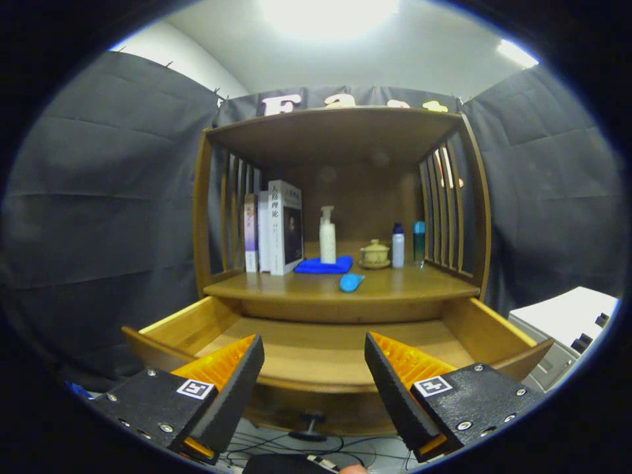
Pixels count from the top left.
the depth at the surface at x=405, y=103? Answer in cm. The range from the camera to the surface at x=405, y=103 is 110.9 cm.
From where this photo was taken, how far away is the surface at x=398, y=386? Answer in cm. Looking through the camera, the surface at x=398, y=386 is about 6.9 cm away.
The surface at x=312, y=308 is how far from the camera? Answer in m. The estimated depth of the surface at x=312, y=308 from the camera is 0.441 m.
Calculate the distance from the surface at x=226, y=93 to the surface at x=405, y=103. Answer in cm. Measured in 3D, the distance from the surface at x=226, y=93 to the surface at x=405, y=103 is 139.5 cm.
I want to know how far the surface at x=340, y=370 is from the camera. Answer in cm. From where the picture was taken, the surface at x=340, y=370 is about 26.5 cm away.
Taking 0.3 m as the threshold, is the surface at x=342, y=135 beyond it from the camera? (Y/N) Y
